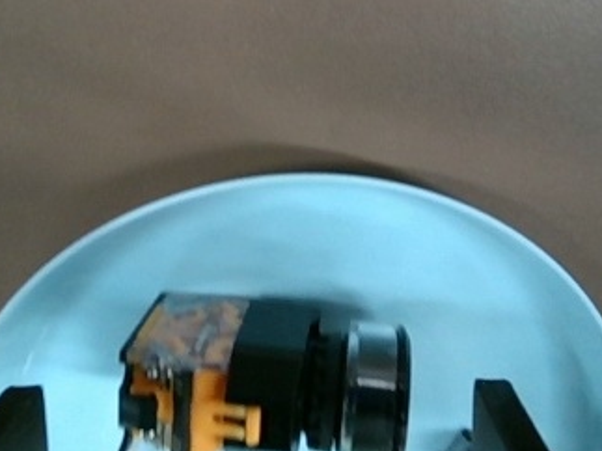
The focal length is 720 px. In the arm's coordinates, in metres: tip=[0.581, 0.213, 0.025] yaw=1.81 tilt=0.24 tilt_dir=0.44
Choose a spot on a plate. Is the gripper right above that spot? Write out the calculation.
Plate: at (401, 254)
Going straight down, the gripper lands at: (264, 396)
Offset right in the image ≈ 0.037 m
Offset up in the image ≈ 0.019 m
Image right, in the arm's axes = (cos(yaw), sin(yaw)) = (cos(1.81), sin(1.81)) = (-0.237, 0.972)
Image up, in the arm's axes = (-sin(yaw), cos(yaw)) = (-0.972, -0.237)
Move = offset right · image right + offset up · image up = 0.037 · (-0.237, 0.972) + 0.019 · (-0.972, -0.237) = (-0.027, 0.031) m
Goal = tip + move = (0.581, 0.213) + (-0.027, 0.031) = (0.554, 0.244) m
Length of the move = √((-0.027)² + 0.031²) = 0.041 m
Lined up (within 0.02 m)? 0.041 ≥ 0.02, so no
